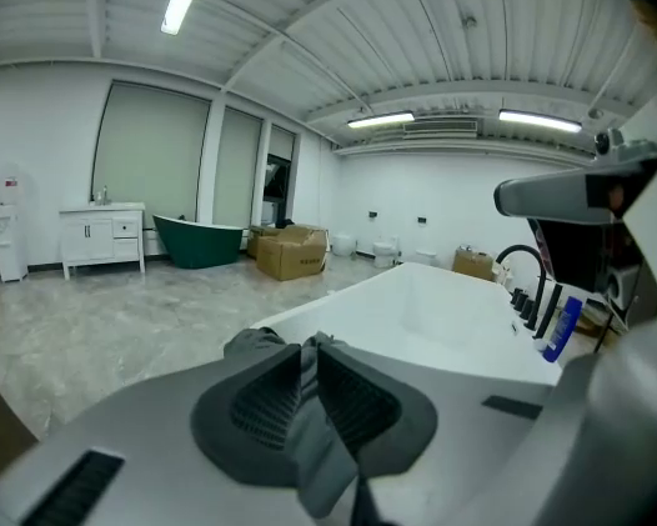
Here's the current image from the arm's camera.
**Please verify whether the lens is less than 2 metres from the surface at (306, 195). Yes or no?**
No

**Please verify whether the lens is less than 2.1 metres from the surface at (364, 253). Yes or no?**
No

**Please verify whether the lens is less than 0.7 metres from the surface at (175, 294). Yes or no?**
No

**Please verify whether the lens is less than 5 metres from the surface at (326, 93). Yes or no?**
Yes

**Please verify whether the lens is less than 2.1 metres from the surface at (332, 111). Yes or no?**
No

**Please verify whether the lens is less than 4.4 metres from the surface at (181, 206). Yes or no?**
Yes

